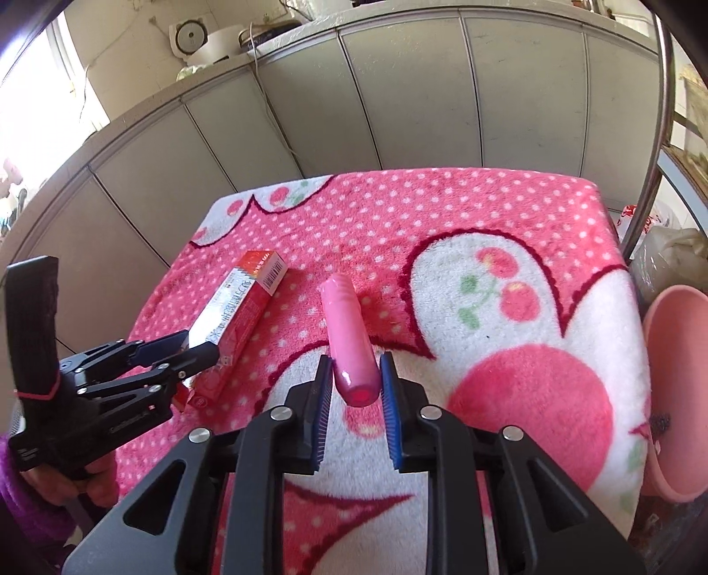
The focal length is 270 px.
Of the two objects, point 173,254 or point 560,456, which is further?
point 173,254

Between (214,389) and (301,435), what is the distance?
0.484ft

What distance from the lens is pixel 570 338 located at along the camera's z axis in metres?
0.13

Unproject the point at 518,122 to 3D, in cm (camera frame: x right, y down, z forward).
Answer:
(53.6, -55.8, 64.6)

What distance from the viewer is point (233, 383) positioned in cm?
19.1

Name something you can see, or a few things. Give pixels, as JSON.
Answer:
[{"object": "window", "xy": [31, 89]}]

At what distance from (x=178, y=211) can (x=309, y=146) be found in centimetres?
62.0

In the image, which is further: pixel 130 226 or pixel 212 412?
pixel 130 226

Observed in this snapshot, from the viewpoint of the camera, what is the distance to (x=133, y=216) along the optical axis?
51.8 cm

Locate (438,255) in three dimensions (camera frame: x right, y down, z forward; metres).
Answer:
(0.066, -0.029, 0.207)

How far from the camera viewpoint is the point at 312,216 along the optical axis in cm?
28.8

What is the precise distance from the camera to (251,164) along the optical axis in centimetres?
87.5

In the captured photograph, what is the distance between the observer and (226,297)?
8.52 inches

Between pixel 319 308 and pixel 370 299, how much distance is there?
1.62 inches

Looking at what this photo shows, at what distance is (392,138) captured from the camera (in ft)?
2.91

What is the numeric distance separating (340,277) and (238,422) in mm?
130

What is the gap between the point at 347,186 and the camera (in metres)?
0.29

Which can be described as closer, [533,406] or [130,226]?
[533,406]
